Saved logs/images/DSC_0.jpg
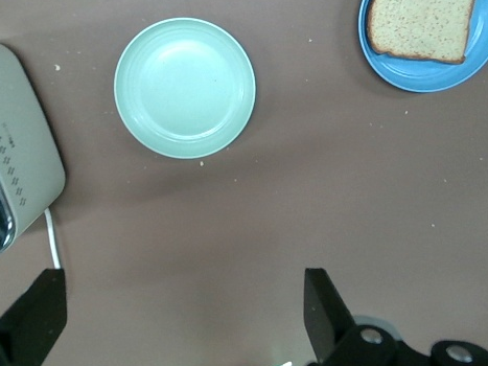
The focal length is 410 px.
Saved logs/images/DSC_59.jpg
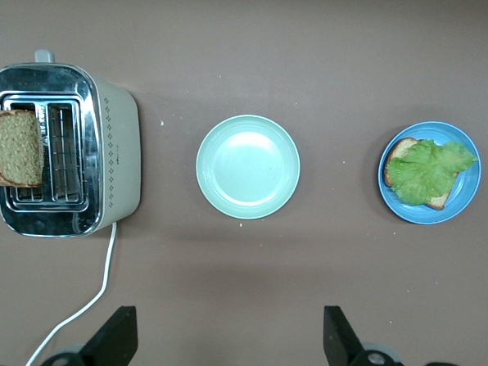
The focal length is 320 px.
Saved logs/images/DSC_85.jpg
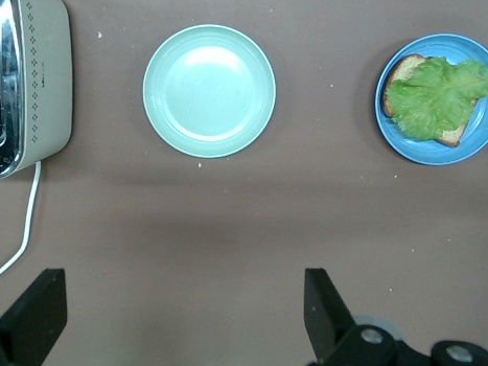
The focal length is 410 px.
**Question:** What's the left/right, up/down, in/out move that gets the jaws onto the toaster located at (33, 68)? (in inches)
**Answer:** Left: 8.0 inches, up: 3.9 inches, forward: 12.7 inches.

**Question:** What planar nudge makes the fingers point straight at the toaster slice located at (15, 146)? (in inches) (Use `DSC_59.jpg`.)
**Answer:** Left: 12.3 inches, up: 4.0 inches.

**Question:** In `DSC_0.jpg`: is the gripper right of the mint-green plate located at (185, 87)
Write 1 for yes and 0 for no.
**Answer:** 1

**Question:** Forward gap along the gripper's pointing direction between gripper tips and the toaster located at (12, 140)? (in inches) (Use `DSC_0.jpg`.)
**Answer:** 12.8 inches.

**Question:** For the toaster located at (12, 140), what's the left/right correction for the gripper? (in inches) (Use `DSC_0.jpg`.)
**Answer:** Left: 9.2 inches.

